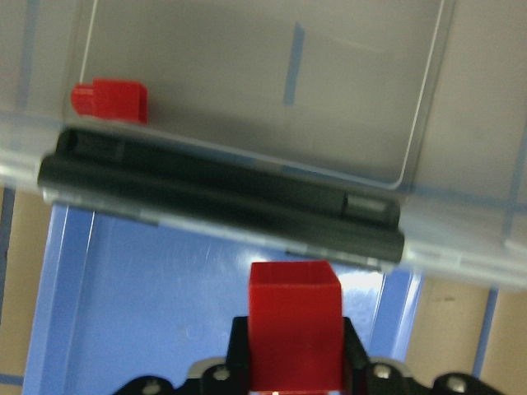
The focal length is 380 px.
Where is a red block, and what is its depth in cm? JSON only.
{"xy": [295, 296], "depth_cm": 13.1}
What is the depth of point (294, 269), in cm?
14.6
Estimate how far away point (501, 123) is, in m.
0.370
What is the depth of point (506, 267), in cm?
20.6
